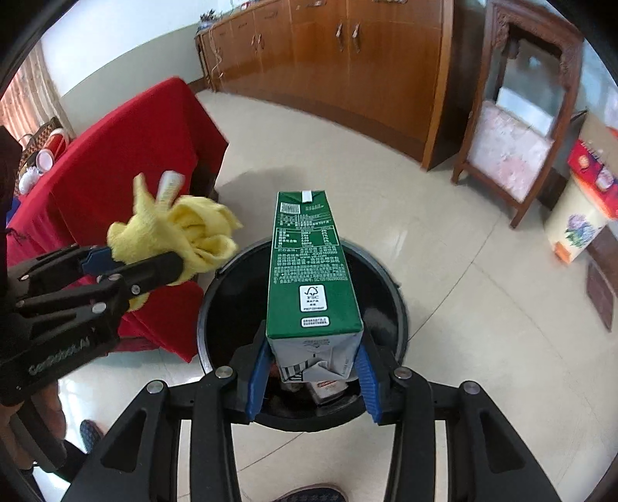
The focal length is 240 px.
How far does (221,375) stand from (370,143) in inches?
40.59

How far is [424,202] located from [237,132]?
3.308 ft

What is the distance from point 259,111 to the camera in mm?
1248

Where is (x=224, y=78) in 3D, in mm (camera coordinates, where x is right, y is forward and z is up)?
(-782, 1525, 1687)

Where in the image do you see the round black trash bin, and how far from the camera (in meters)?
(398, 305), 0.250 meters

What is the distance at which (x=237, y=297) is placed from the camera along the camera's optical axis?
329 millimetres

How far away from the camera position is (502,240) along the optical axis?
575 millimetres

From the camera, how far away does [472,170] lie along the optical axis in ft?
2.065

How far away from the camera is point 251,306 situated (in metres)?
0.364

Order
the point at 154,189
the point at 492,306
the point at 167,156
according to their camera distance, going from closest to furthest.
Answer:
the point at 154,189
the point at 167,156
the point at 492,306

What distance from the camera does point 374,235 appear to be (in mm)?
617

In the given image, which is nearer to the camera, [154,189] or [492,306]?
[154,189]

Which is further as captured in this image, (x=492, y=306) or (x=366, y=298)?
(x=492, y=306)

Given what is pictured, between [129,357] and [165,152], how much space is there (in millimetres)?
522

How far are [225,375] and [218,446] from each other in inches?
1.23

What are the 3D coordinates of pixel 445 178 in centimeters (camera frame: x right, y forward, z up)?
(50.1, 74.3, 33.0)

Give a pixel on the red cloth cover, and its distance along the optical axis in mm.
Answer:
[128, 155], 247 mm

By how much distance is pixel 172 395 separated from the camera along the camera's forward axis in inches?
2.46

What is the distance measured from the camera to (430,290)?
51.6cm
